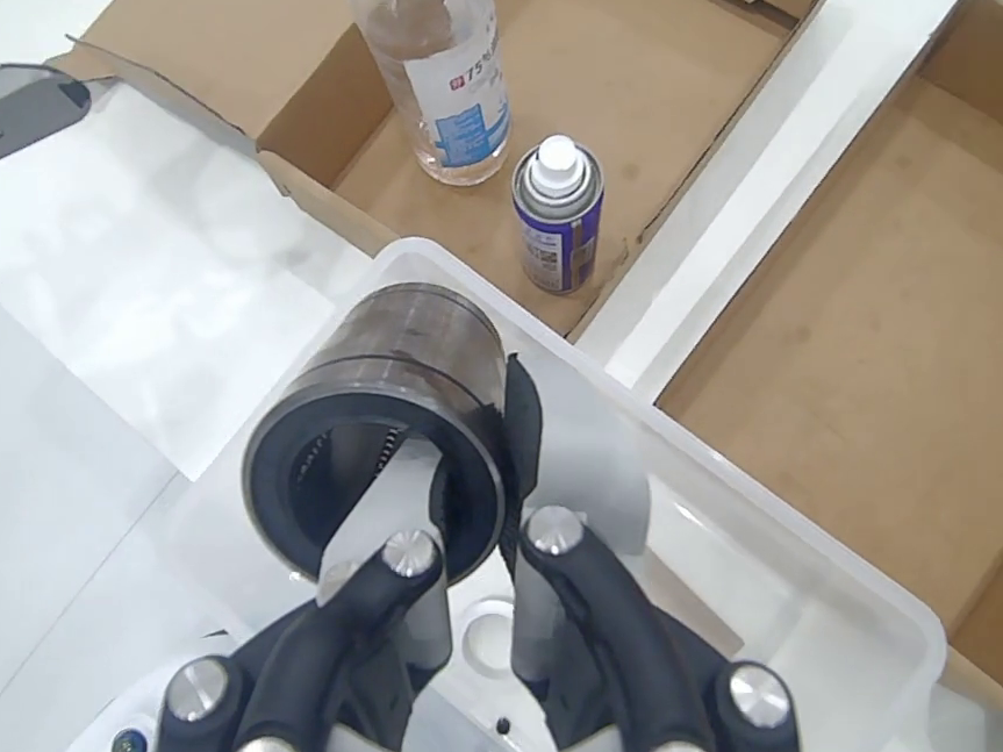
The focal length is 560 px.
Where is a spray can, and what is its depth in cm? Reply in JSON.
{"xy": [559, 178], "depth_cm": 24.8}
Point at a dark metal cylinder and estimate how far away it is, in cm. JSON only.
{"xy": [415, 362], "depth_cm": 10.8}
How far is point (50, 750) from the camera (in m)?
1.053
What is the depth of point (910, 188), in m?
0.334
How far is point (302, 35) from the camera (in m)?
0.334
